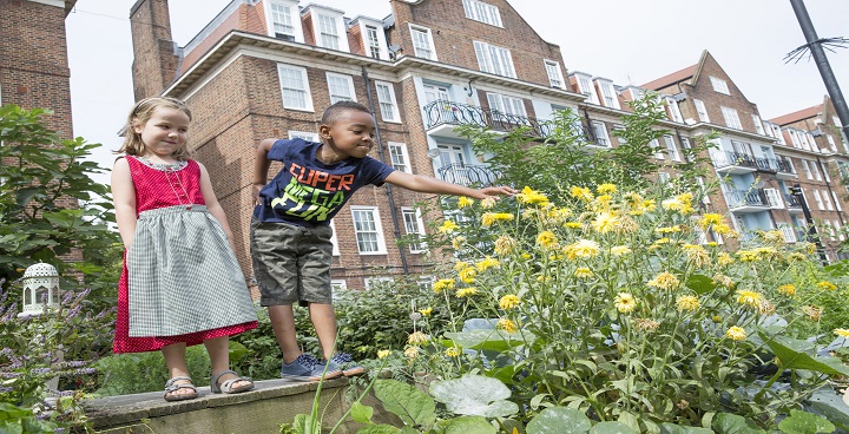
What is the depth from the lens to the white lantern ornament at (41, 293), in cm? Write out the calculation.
Edge pixels: (38, 262), (38, 315)
True size parallel to the image plane ≈ 25.3 cm
Size in the image = 315 − 262 = 53 px
Focal length ≈ 630 px
Depth = focal length × true size / size in the image = 630 × 25.3 / 53 = 300.7 cm
